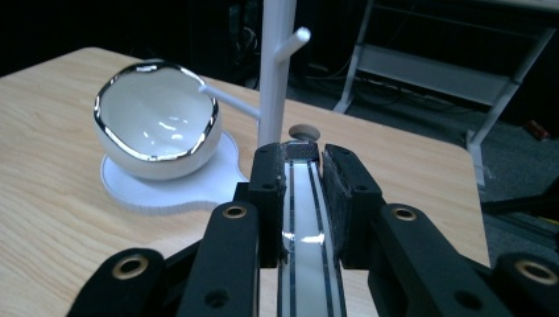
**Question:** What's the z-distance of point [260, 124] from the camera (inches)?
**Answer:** I'd say 9.0 in.

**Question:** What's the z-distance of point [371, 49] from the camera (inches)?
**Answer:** I'd say 59.9 in.

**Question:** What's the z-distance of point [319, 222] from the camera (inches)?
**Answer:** I'd say 3.3 in.

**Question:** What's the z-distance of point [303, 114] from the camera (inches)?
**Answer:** I'd say 19.3 in.

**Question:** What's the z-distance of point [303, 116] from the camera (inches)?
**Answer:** I'd say 19.1 in.

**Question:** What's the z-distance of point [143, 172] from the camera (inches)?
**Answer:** I'd say 11.6 in.

